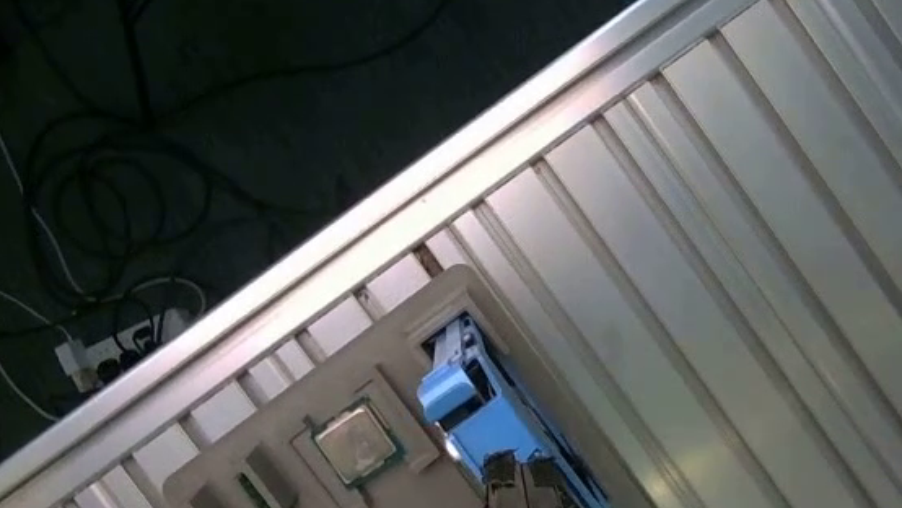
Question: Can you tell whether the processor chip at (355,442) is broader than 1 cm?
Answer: Yes.

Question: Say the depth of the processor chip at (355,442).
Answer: 332 mm.

